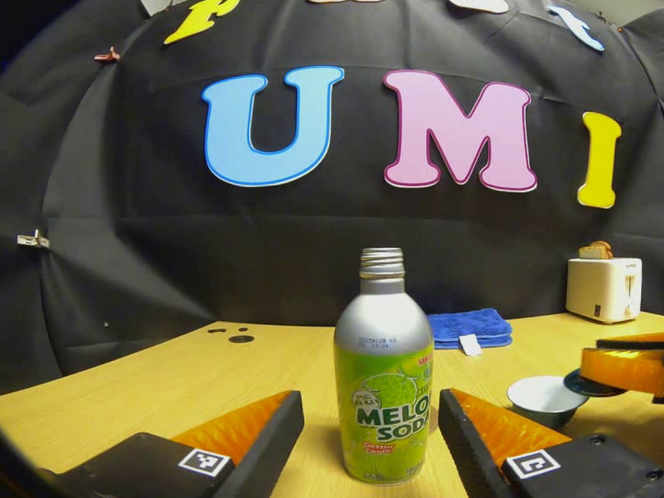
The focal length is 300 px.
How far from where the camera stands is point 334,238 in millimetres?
537

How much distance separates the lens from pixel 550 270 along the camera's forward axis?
0.50 metres

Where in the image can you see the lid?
(587,385)

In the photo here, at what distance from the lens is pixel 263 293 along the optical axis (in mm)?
565

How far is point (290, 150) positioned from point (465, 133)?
13.35 inches

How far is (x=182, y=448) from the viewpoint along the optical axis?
0.07 metres

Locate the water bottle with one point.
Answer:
(383, 381)

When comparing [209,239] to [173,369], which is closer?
[173,369]

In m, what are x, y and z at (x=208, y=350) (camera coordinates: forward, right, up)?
(0.444, -0.217, -0.192)

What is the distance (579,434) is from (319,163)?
0.58m

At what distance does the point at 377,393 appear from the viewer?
5.75 inches

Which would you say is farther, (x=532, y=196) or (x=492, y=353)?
(x=532, y=196)

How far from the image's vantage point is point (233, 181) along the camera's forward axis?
21.14 inches

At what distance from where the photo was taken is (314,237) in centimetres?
54.0

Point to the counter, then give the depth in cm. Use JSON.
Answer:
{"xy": [154, 381], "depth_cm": 30.7}

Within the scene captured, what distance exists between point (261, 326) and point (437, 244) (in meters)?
0.40

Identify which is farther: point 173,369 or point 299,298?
point 299,298

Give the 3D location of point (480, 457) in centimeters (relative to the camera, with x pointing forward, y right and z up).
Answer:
(6.9, 5.0, -8.5)

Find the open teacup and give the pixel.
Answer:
(545,398)

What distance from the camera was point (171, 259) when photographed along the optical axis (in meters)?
0.57

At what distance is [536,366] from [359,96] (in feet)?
1.98
